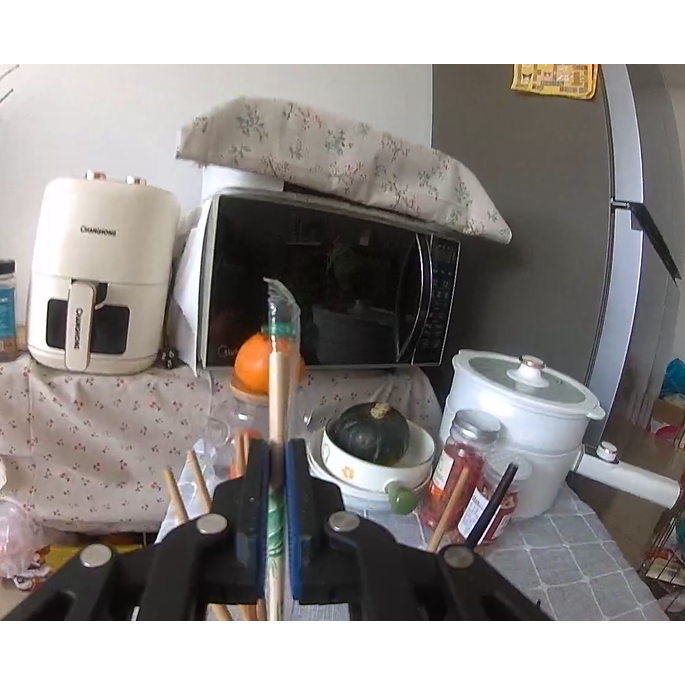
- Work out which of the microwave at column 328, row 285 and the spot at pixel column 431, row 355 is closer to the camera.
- the microwave at column 328, row 285
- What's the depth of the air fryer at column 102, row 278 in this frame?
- 417 mm
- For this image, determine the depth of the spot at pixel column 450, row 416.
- 486 mm
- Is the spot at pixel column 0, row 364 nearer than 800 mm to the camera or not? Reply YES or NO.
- YES
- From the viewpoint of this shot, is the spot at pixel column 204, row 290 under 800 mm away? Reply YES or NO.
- YES
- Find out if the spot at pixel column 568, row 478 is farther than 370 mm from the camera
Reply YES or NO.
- YES
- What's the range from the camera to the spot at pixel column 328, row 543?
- 72 mm
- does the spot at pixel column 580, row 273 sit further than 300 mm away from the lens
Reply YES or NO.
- YES
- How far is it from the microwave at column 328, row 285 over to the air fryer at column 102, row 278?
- 322 mm
